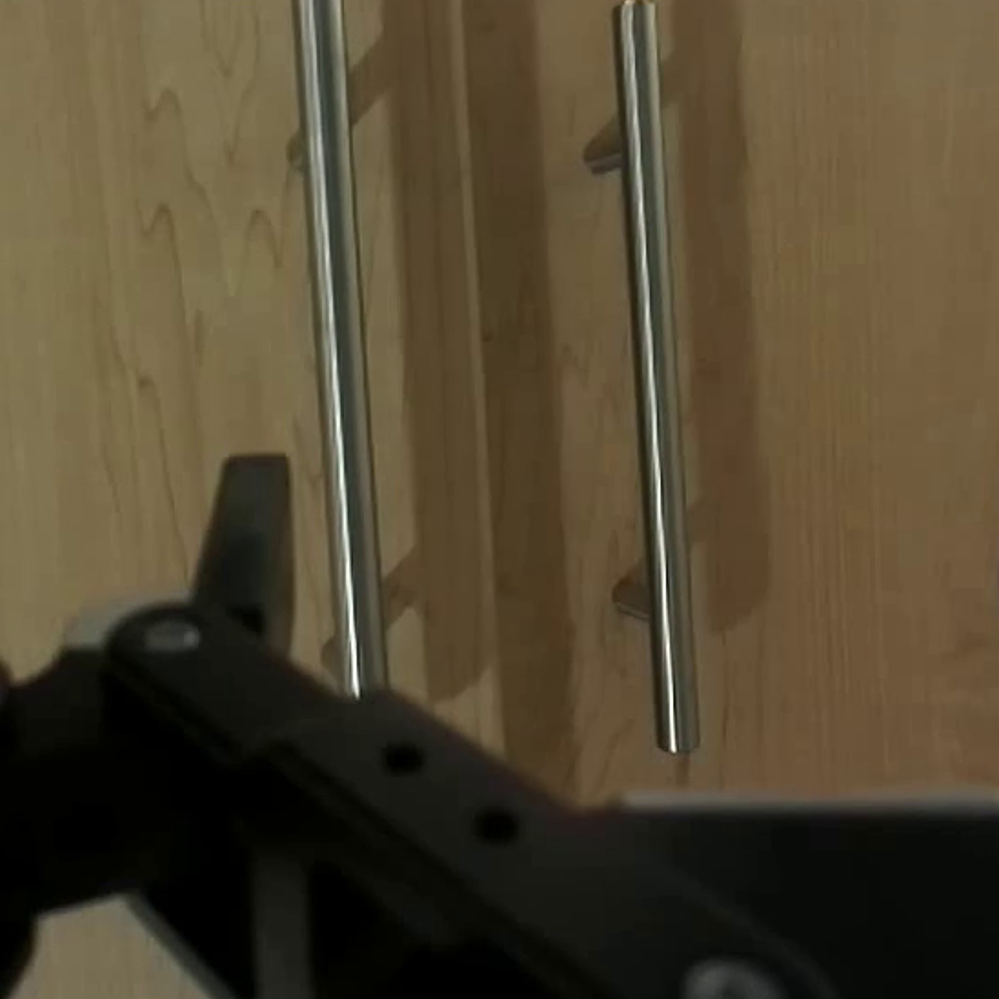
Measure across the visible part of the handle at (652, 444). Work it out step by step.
Actual size ~ 20.3 cm
Endpoints: (618, 7), (677, 754)
Apparent size = sqrt((677 - 618)**2 + (754 - 7)**2) = 749 px
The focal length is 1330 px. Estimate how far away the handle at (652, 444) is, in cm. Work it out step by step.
Depth = focal length * actual size / apparent size = 1330 * 20.3 / 749 = 36.0 cm
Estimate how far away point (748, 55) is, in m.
0.40
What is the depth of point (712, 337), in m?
0.40
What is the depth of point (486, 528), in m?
0.38
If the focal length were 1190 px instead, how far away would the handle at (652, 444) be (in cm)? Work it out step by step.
Depth = focal length * actual size / apparent size = 1190 * 20.3 / 749 = 32.3 cm
